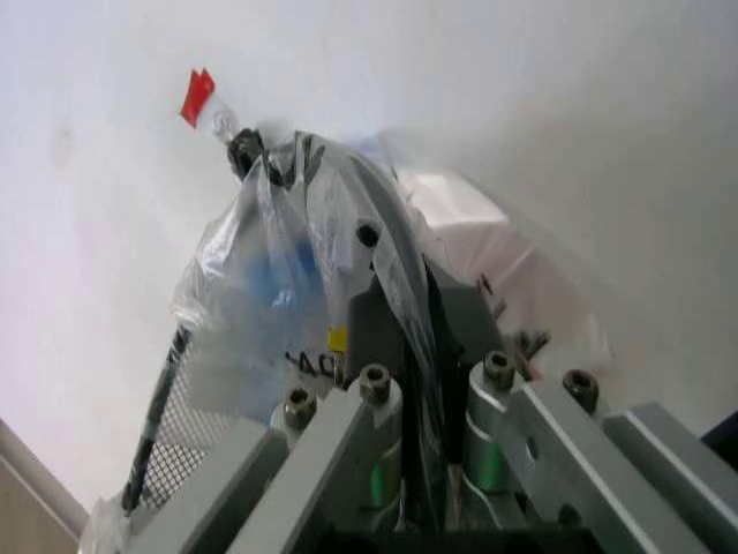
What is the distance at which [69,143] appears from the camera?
554 mm

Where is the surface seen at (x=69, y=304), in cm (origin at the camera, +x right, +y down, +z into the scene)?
(-51.5, 3.1, 64.6)

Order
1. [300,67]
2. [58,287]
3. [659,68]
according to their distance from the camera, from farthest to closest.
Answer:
[58,287]
[300,67]
[659,68]

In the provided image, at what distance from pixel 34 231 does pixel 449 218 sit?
69.1 centimetres

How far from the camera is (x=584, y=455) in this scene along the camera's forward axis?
2.64 inches

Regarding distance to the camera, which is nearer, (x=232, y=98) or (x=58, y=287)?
(x=232, y=98)

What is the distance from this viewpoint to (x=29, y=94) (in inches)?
21.89

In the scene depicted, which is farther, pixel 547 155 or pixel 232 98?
pixel 232 98

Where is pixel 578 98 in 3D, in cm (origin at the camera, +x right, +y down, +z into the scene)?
(19.6, -12.5, 34.4)

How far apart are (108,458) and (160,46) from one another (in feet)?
2.004

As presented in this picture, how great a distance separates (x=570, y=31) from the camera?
0.333 metres

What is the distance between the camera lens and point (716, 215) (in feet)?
1.097

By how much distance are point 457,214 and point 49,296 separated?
713 mm

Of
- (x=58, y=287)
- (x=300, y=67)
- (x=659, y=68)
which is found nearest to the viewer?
(x=659, y=68)

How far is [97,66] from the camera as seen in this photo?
0.502 meters

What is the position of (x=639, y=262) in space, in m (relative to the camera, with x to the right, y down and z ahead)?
(0.265, -0.013, 0.362)

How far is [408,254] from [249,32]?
39.2cm

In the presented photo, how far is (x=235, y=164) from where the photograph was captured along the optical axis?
1.485 ft

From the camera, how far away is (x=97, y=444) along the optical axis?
736mm

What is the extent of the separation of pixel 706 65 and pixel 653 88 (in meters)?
0.036

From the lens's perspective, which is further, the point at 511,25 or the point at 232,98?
the point at 232,98

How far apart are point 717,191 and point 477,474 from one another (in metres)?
0.377

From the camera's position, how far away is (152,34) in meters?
0.461
